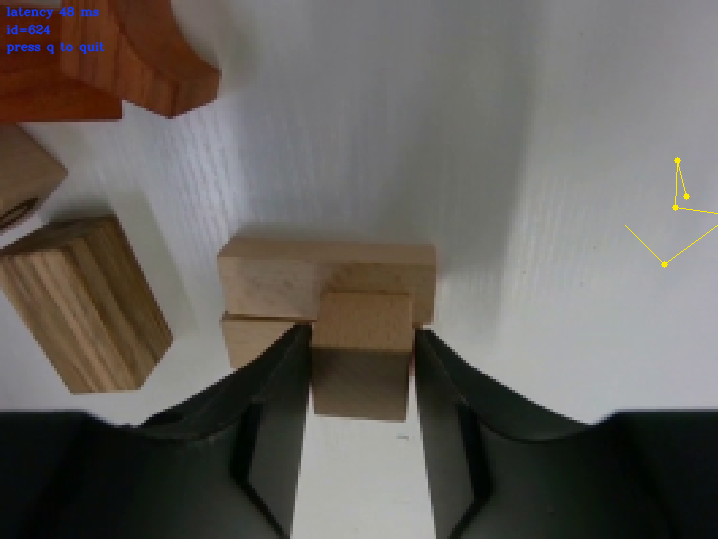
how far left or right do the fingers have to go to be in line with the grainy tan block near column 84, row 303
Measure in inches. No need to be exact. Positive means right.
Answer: -4
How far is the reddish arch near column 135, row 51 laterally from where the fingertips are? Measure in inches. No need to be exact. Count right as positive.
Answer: -2
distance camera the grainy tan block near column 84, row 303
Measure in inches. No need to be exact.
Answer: 6
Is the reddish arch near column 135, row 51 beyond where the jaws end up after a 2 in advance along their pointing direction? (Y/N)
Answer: N
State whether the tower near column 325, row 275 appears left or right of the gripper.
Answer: left
